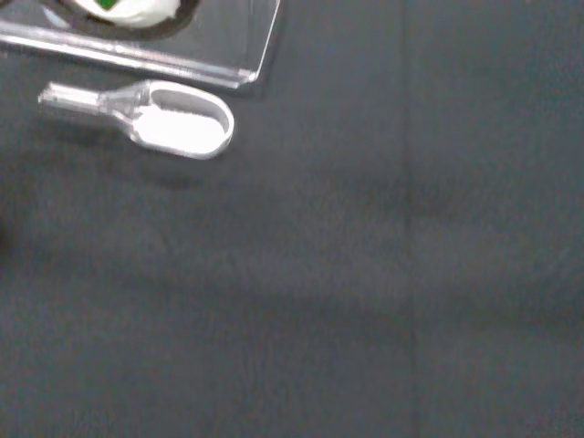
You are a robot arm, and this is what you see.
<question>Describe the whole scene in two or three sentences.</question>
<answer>A clear plastic, scoop-shaped item with a short narrow neck lies on a dark grey surface. Above it, the corner of a transparent tray or container is partly in view, with a dark-rimmed round item holding something white and a bit of green. The rest of the surface is mostly empty, with a faint vertical line running down the right-hand side.</answer>
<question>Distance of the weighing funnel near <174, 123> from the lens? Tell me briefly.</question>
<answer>0.302 m from the camera.</answer>
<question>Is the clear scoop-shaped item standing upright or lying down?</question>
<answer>It is lying down on the dark surface.</answer>
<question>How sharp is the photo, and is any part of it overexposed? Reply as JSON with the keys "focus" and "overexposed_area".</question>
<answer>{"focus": "slightly blurry", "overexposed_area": "the bright white inside of the clear scoop-shaped item"}</answer>
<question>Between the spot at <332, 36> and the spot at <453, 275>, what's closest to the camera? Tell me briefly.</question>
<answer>The spot at <453, 275>, by the look of it.</answer>
